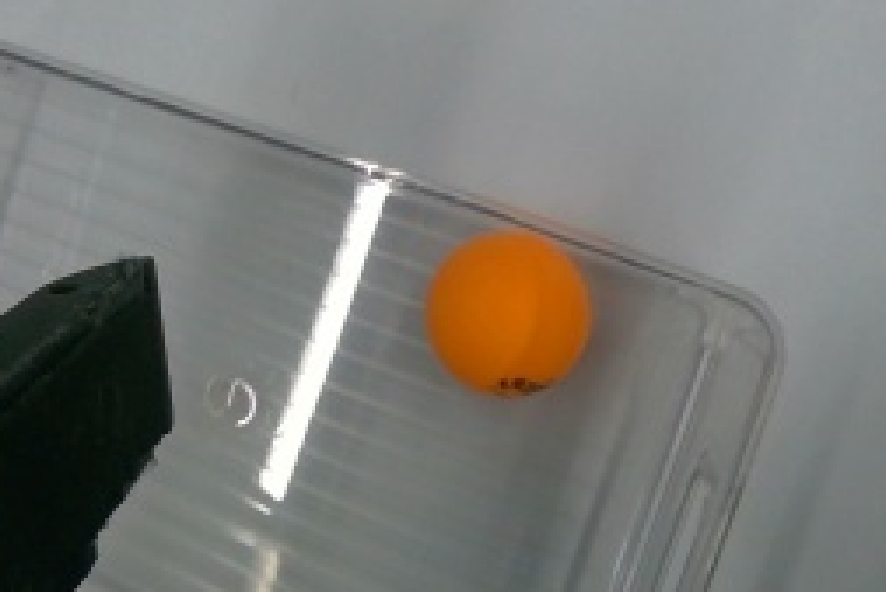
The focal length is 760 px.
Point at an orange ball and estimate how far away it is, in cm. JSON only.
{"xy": [509, 296], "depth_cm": 17.5}
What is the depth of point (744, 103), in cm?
20.3
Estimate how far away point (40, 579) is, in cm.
6.4
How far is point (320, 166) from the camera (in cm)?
23.0
